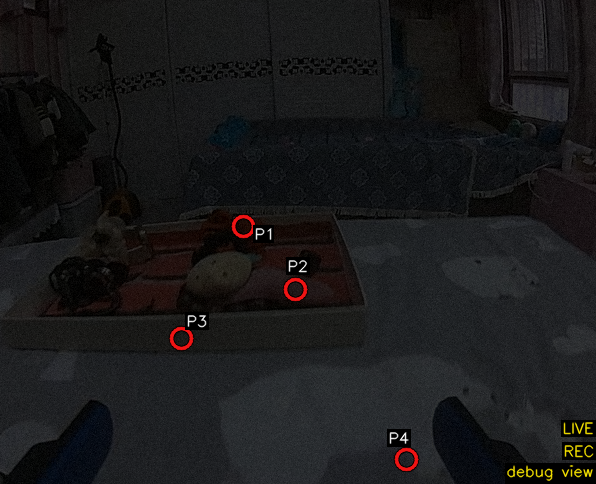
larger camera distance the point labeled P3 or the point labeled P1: The point labeled P1.
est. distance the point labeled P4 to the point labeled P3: 19 centimeters.
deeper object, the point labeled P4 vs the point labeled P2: The point labeled P2.
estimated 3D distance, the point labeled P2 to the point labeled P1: 15 centimeters.
